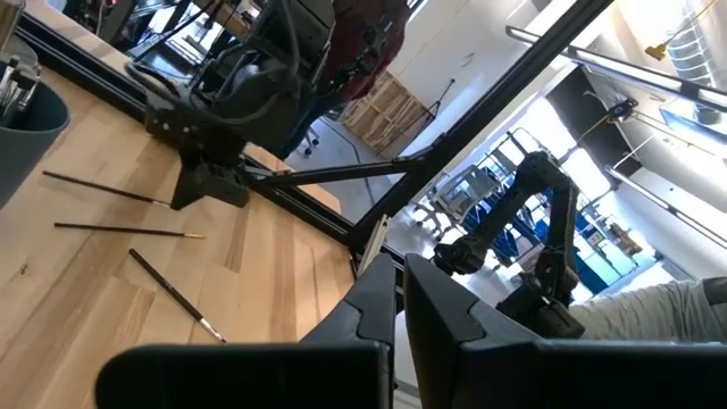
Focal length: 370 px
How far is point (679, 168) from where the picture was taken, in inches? Depth: 169.9 inches.
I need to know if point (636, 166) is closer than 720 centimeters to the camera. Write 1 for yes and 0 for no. 1
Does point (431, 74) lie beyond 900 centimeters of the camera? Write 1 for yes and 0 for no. 0
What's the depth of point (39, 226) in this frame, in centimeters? Estimated at 33.7 centimeters.
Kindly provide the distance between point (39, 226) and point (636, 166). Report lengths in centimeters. Around 608.9 centimeters, point to point.
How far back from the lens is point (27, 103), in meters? That's 0.282 meters.
